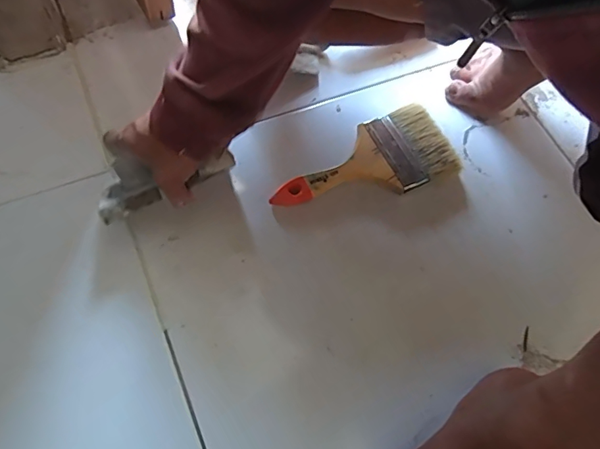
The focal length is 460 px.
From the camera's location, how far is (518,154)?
1.835 ft

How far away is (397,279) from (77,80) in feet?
1.46

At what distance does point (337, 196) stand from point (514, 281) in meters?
0.21

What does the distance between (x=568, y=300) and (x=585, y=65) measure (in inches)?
14.97

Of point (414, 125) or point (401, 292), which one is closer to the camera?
point (401, 292)

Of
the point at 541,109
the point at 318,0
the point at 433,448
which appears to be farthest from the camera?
the point at 541,109

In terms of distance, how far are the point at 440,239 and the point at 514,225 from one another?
88mm

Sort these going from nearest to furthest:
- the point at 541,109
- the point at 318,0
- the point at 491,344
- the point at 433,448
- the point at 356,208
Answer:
the point at 318,0, the point at 433,448, the point at 491,344, the point at 356,208, the point at 541,109

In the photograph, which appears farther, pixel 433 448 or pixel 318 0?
pixel 433 448

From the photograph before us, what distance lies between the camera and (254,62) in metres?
0.33

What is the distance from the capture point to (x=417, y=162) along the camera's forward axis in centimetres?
52.2

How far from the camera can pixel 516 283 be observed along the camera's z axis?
49.1 centimetres

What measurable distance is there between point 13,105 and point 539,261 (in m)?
0.62

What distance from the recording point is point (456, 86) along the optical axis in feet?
1.90

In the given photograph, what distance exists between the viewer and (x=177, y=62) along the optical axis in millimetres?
382

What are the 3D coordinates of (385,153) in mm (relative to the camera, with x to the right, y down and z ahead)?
(98, -81, 527)

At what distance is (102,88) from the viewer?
0.56 meters

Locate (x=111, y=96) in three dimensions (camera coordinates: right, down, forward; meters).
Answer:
(-0.229, -0.156, 0.565)

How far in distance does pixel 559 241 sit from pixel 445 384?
0.714 ft

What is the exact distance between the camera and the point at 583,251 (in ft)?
1.69

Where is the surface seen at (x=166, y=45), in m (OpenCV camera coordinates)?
(-0.173, -0.232, 0.602)

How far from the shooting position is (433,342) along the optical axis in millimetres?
463
